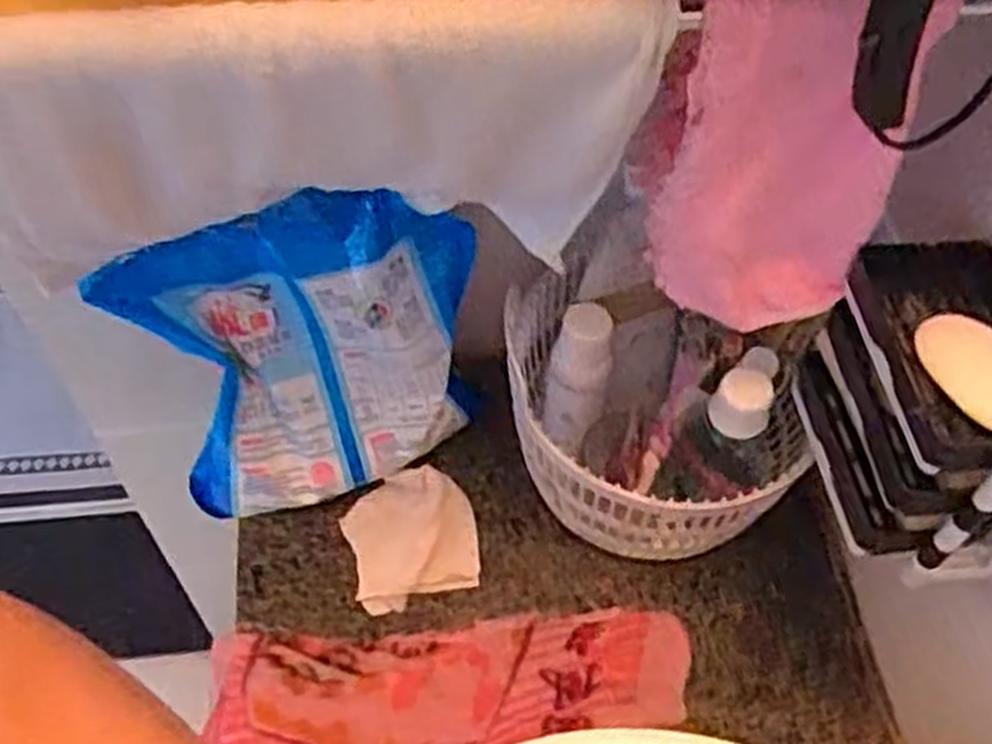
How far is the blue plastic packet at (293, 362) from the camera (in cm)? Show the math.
Edges: (81, 282), (468, 417)
Real size ≈ 27.7 cm
Size in pixels = sqrt((468 - 81)^2 + (417 - 282)^2) = 410 px
Focal length ≈ 980 px
Distance = focal length * real size / size in pixels = 980 * 27.7 / 410 = 66.2 cm
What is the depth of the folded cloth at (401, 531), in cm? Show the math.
Edges: (351, 548), (475, 516)
Real size ≈ 9.4 cm
Size in pixels = sqrt((475 - 351)^2 + (548 - 516)^2) = 128 px
Distance = focal length * real size / size in pixels = 980 * 9.4 / 128 = 72.0 cm
